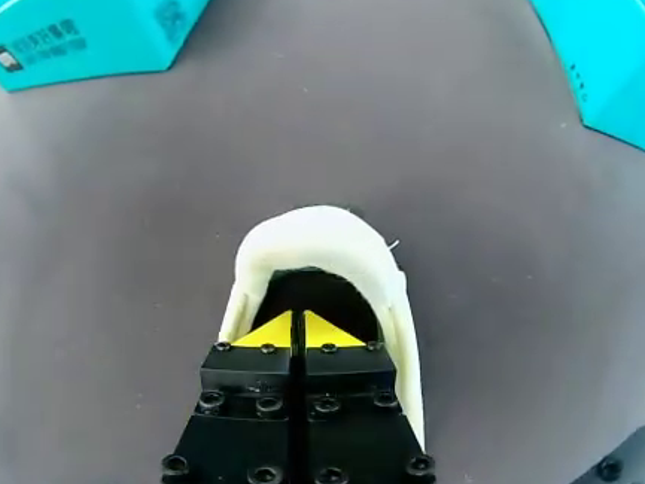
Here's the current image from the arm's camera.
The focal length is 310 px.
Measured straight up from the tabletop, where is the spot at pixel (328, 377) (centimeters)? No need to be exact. 11cm
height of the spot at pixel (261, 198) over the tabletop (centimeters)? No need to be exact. 0cm
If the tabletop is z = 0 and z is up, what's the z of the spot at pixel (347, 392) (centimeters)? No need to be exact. 11cm
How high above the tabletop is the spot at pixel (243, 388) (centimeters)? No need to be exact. 11cm
